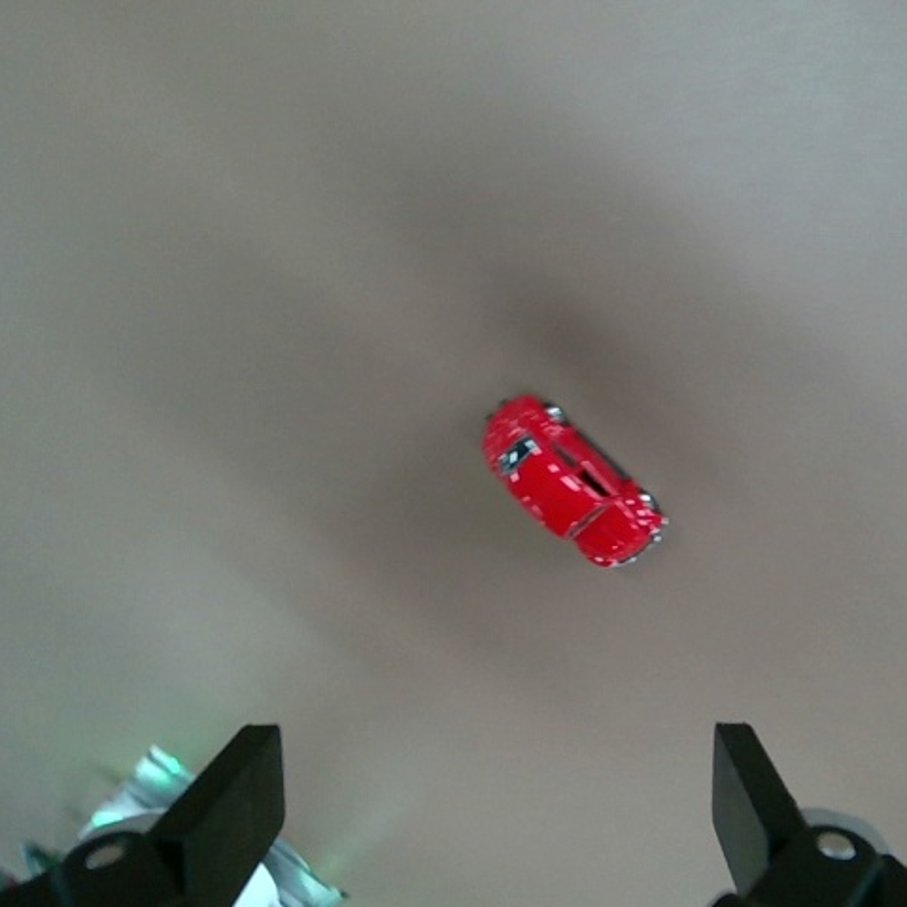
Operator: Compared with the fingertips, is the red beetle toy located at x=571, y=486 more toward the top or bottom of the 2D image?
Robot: top
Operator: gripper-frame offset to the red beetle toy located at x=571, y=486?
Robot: 2.0 centimetres to the right, 4.0 centimetres up and 14.1 centimetres forward
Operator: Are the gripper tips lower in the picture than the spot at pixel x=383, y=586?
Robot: yes
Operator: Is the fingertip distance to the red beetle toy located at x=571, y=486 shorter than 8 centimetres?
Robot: no
